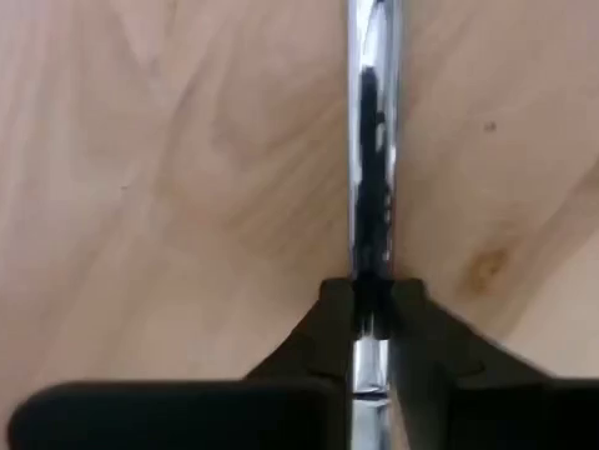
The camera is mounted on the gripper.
Quick one: depth of pixel (388, 48) in mm? Reply in plain English.
Answer:
I'd estimate 73 mm.
In this picture, how far from the camera is pixel (122, 356) in mm? Reply in plain English.
Answer:
The camera is 97 mm from pixel (122, 356).
What is the depth value of pixel (204, 141) in mm? Reply in plain English.
Answer:
Depth: 81 mm.
How much distance separates the camera from pixel (110, 254) in mm? Reply in plain English.
Answer:
Maybe 90 mm.
Work out how far pixel (233, 20) is from the camera's viewpoint. Use mm. Reply in plain English.
Answer:
Somewhere near 76 mm.
How far does the camera sit from pixel (570, 361) in mm? Reply in plain English.
Answer:
It's roughly 89 mm from the lens.
What is the depth value of pixel (482, 208) in mm? Reply in plain English.
Answer:
About 80 mm.
